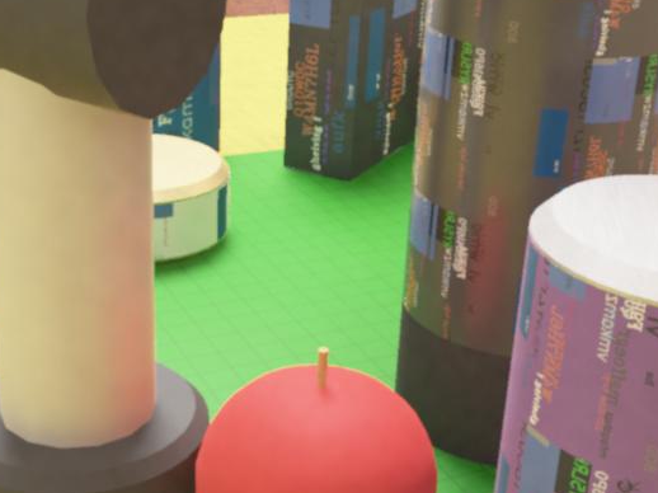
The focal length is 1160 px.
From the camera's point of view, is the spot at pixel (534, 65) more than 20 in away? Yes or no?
no
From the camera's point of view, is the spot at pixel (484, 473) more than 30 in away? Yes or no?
no
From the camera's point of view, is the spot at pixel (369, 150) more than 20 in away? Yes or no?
yes
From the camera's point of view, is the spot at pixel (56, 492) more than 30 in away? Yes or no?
no
